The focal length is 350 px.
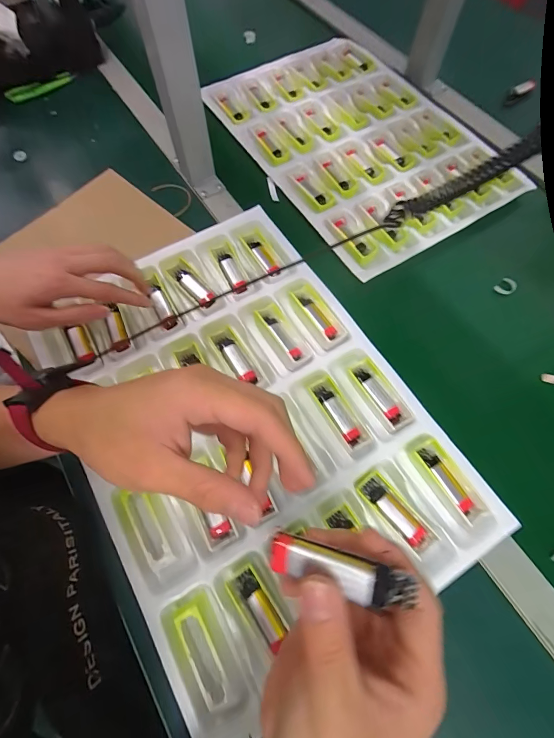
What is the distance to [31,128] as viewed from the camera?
0.570 meters

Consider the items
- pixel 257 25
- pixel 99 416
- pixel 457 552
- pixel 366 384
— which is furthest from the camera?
pixel 257 25

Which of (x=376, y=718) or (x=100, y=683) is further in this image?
(x=100, y=683)

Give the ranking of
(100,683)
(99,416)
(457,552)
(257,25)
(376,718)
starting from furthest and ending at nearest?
(257,25) → (457,552) → (100,683) → (99,416) → (376,718)

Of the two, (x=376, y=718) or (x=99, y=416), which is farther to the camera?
(x=99, y=416)

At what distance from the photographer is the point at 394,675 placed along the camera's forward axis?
159 millimetres

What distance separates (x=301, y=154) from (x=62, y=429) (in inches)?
19.98

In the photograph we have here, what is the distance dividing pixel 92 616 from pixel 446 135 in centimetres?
73.7

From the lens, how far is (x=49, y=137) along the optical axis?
0.565m

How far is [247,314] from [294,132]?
34.1 centimetres

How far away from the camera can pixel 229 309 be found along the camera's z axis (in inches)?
15.98

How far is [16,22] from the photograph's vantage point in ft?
1.728

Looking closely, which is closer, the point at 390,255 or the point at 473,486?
the point at 473,486

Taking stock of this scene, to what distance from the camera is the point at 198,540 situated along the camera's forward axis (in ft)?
1.029

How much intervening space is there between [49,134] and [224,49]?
541 mm

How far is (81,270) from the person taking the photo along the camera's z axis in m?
0.327

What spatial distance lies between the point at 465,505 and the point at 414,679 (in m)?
0.209

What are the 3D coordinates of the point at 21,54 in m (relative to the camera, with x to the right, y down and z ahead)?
(-0.409, -0.504, 0.555)

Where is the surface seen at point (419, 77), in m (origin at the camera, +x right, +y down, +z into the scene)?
(0.245, -0.500, 0.593)

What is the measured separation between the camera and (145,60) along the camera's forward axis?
0.660m

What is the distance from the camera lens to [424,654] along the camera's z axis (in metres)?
0.156

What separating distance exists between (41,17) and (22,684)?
34.06 inches

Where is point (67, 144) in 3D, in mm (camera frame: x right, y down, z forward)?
(-336, -361, 556)
